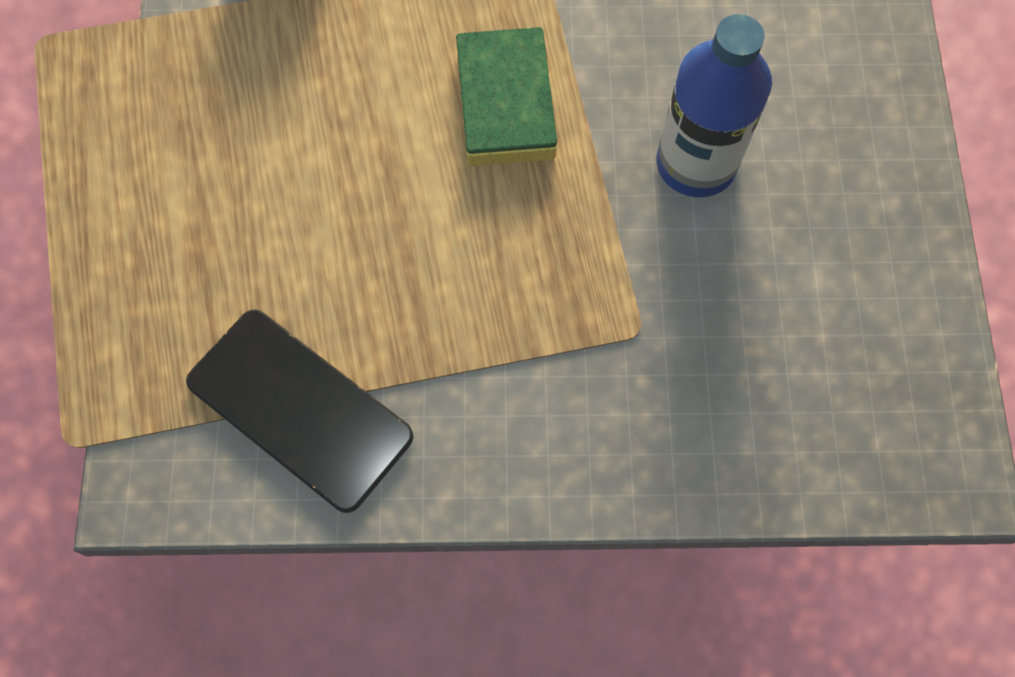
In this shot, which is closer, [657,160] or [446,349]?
[446,349]

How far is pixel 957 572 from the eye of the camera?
53.39 inches

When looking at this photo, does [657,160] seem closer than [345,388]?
No

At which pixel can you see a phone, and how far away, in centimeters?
[300,410], 73.2 centimeters

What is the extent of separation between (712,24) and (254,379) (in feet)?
1.478

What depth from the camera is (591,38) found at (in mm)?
850

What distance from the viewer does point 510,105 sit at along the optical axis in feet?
2.613

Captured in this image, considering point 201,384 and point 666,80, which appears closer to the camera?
point 201,384

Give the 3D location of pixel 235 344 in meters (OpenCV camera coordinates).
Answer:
(-0.188, 0.004, 0.748)

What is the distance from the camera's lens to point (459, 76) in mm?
815

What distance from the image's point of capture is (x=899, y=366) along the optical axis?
75.7 cm

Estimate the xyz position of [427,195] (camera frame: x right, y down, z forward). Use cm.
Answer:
(-5.9, -10.6, 79.8)

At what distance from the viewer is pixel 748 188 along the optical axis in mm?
805

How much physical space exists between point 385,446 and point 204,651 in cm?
72.9

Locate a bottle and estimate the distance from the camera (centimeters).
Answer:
(714,109), 69.7 centimeters

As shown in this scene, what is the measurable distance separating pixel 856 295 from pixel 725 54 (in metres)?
0.216

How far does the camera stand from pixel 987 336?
76.5 cm

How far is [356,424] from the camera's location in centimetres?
72.9

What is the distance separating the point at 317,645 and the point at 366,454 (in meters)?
0.684
